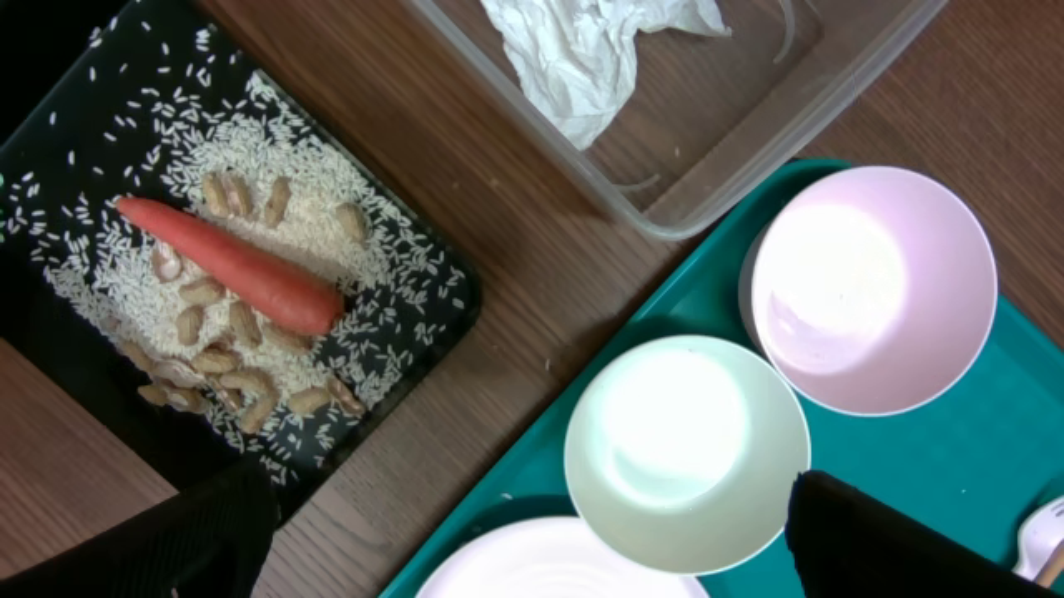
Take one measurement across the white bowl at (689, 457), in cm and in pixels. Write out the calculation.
Actual size ~ 11.7 cm
Edges: (639, 561), (732, 345)
Size in the image = sqrt((732 - 639)**2 + (561 - 345)**2) = 235 px
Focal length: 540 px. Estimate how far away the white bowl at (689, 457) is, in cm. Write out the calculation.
Distance = focal length * actual size / size in the image = 540 * 11.7 / 235 = 26.9 cm
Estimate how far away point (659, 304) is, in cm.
29.6
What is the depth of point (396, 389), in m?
0.304
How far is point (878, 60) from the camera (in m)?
0.203
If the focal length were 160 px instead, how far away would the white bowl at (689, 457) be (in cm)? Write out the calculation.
Distance = focal length * actual size / size in the image = 160 * 11.7 / 235 = 8.0 cm
